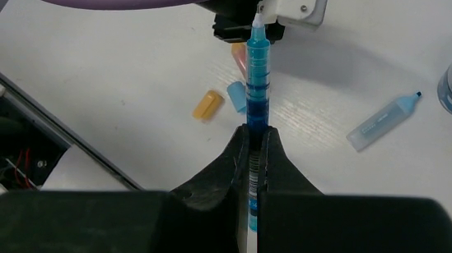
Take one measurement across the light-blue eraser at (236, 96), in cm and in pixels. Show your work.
Actual span ~ 4.1 cm
Opposite edges: (236, 81), (236, 111)
Span in pixels = 111 - 81 = 30 px
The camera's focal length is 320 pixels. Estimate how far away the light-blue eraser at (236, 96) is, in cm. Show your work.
Depth = focal length * actual span / span in pixels = 320 * 4.1 / 30 = 43.7 cm
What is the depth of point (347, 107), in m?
0.409
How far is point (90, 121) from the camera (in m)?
0.516
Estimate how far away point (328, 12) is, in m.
0.449
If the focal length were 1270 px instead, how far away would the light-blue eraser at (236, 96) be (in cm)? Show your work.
Depth = focal length * actual span / span in pixels = 1270 * 4.1 / 30 = 173.6 cm
